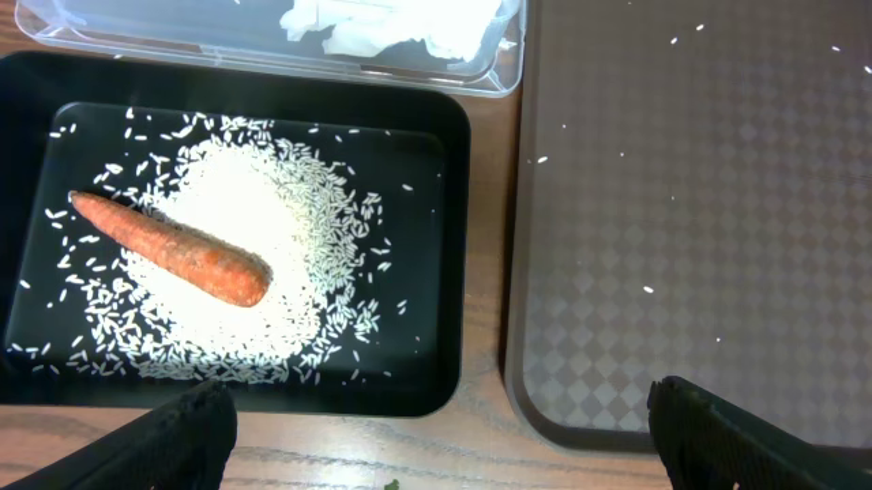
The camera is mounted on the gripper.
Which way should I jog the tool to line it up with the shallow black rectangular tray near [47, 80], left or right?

That's left.

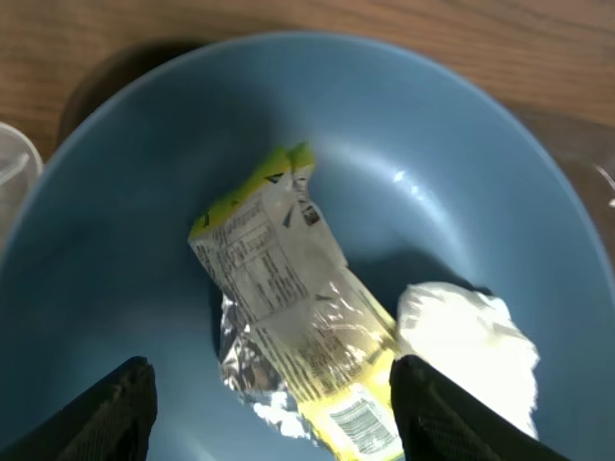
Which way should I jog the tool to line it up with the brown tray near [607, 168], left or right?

That's right.

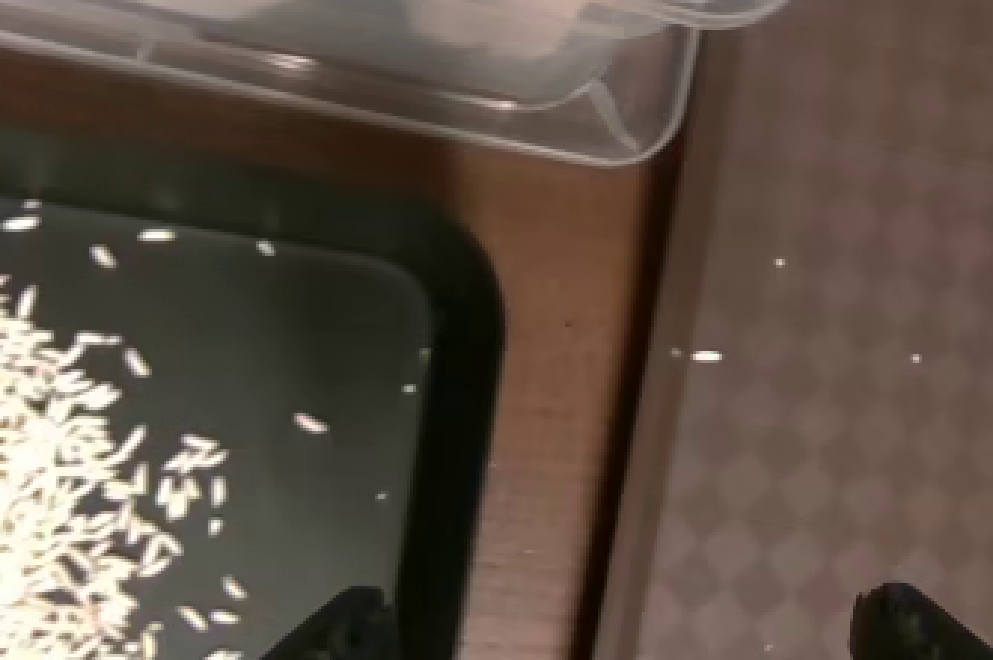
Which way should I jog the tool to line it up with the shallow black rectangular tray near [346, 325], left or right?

That's left.

